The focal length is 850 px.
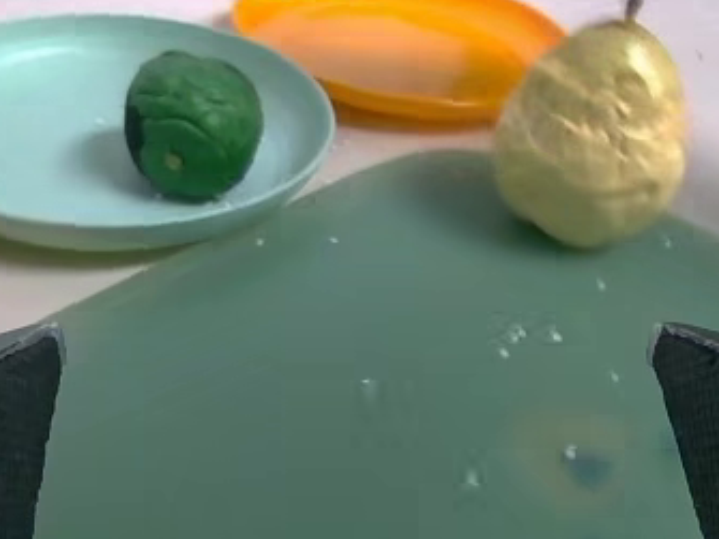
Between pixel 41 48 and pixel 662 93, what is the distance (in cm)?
28.4

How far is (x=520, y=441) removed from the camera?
0.846 feet

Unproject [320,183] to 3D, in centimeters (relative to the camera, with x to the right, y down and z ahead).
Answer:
(-1.7, -3.7, 36.8)

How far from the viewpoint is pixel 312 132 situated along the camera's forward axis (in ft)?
1.23

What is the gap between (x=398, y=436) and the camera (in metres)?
0.25

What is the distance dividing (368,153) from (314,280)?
0.11m

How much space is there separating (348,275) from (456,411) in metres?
0.07

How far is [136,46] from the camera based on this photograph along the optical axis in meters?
0.43

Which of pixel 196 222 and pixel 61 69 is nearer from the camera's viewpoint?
pixel 196 222

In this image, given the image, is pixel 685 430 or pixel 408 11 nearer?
pixel 685 430

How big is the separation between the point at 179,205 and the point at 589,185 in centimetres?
15.6

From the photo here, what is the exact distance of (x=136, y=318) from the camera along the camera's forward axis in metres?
0.28

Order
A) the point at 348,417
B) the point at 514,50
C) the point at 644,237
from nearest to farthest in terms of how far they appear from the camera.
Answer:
the point at 348,417, the point at 644,237, the point at 514,50

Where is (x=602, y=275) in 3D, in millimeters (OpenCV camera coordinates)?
(92, 3, 334)

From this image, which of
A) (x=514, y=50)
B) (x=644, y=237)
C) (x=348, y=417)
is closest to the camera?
(x=348, y=417)

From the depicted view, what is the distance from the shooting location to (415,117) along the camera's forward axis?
16.47 inches

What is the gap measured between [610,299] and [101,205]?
197 millimetres

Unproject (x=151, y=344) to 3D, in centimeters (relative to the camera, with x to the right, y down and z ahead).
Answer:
(-6.7, 2.4, 26.7)

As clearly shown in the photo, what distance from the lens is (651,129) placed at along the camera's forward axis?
0.31 meters

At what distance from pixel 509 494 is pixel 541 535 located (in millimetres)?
15

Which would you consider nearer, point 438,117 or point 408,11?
point 438,117

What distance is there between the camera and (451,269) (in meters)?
0.32

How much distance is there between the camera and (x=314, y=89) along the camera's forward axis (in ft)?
1.28
